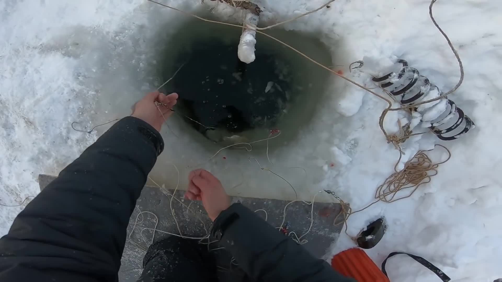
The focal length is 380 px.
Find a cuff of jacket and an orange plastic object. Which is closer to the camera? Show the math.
Cuff of jacket: pixel (142, 130), depth ≈ 100.6 cm
Orange plastic object: pixel (358, 266), depth ≈ 119.1 cm
Compare the depths: 100.6 < 119.1
Closer to the camera: cuff of jacket
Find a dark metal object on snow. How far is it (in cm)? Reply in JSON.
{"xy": [422, 90], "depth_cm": 110.4}
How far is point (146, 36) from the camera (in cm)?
120.6
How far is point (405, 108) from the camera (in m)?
1.15
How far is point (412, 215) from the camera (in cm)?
125.8
